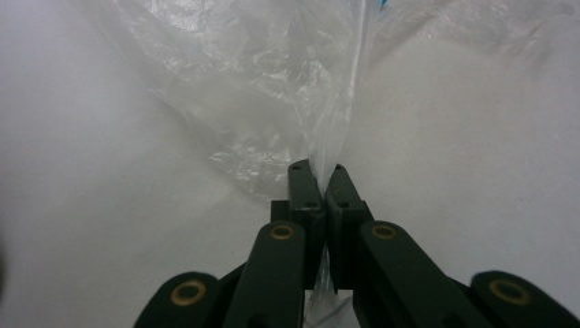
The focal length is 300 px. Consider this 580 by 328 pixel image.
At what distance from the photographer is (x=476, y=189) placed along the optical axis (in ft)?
0.381

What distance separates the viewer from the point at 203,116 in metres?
0.099

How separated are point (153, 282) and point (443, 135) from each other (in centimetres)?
12.4

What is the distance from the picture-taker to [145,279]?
9.9 centimetres

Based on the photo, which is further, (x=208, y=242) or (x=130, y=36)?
(x=130, y=36)

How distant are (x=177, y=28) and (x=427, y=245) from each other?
128 mm

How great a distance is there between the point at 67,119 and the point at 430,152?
5.79 inches

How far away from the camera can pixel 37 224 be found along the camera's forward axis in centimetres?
10.4

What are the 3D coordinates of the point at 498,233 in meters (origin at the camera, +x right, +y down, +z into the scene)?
(0.079, 0.026, 0.110)

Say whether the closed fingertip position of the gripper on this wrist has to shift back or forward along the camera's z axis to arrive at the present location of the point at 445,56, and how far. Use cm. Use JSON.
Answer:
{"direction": "forward", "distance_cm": 2.6}

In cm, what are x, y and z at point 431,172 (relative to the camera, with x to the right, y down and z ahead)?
(5.7, 0.4, 11.8)

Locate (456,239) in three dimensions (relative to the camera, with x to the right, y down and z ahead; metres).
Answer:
(0.062, 0.028, 0.109)

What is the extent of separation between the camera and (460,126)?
4.94 inches

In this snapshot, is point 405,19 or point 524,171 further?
point 405,19

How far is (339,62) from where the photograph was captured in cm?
11.7

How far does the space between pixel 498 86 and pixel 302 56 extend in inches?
3.63

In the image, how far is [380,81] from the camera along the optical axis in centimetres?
13.1

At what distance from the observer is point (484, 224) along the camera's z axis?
11.1 cm

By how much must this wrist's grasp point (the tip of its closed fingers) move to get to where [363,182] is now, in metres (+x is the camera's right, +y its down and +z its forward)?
(0.018, 0.001, 0.002)

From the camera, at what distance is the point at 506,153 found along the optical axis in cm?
12.2

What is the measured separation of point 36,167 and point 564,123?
21.8cm

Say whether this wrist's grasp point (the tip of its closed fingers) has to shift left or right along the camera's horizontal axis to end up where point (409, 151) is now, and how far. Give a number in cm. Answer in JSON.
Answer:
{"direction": "right", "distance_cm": 3.9}

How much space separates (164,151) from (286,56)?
0.060m

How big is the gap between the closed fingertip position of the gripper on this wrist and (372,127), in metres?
0.034
